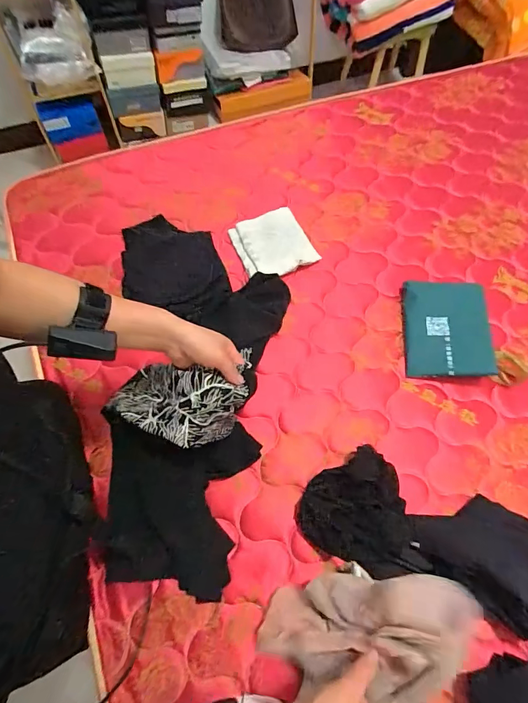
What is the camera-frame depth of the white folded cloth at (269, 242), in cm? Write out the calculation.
Opposite edges: (239, 257), (303, 230)
True size parallel to the image plane ≈ 15.2 cm
Size in pixels = √((303 - 239)² + (257 - 230)²) = 69 px
Focal length ≈ 390 px
Depth = focal length × true size / size in pixels = 390 × 15.2 / 69 = 85.9 cm
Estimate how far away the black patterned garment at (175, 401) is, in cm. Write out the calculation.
Opposite edges: (125, 383), (233, 430)
True size parallel to the image plane ≈ 18.3 cm
Size in pixels = √((233 - 125)² + (430 - 383)²) = 118 px
Depth = focal length × true size / size in pixels = 390 × 18.3 / 118 = 60.5 cm
